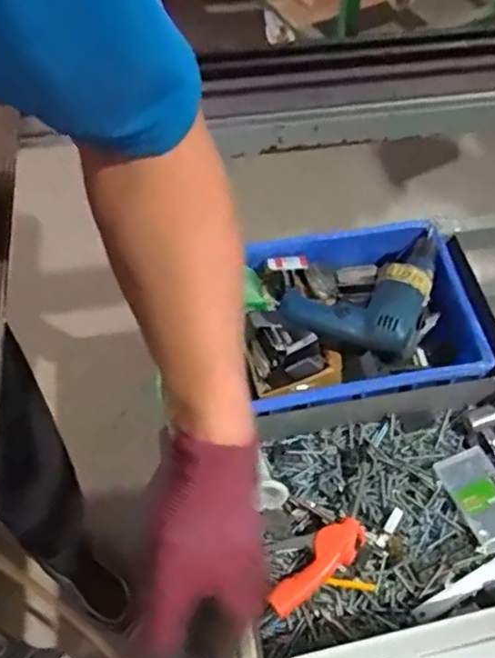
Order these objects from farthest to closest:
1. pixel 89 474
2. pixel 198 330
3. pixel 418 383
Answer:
pixel 89 474 → pixel 418 383 → pixel 198 330

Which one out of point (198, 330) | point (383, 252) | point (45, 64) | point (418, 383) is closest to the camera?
point (45, 64)

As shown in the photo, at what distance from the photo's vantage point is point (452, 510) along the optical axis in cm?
72.6

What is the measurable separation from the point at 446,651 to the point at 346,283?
0.508 m

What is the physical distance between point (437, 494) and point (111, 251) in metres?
0.543

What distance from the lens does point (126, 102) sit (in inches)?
13.46

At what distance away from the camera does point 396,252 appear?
3.012 feet

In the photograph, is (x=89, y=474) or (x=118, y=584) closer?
(x=118, y=584)

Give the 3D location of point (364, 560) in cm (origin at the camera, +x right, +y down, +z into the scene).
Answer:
(14.4, 28.6, 70.1)

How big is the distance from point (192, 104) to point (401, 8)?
2440 millimetres

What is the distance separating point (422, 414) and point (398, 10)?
215.3cm

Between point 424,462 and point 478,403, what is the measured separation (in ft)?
0.406

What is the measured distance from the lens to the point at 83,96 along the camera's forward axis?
12.88 inches

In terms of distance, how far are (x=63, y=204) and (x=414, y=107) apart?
0.790 m

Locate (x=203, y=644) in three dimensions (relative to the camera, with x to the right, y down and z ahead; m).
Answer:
(-0.028, 0.204, 0.366)

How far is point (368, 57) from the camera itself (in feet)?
2.467

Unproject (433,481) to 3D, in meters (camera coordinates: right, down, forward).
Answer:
(0.245, 0.201, 0.752)

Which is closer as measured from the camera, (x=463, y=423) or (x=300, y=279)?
(x=463, y=423)

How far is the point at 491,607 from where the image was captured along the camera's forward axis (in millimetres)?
587

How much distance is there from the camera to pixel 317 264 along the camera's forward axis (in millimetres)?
919

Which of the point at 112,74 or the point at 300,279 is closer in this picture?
the point at 112,74

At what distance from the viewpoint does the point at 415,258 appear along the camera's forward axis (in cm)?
85.3

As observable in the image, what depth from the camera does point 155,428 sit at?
1.446m
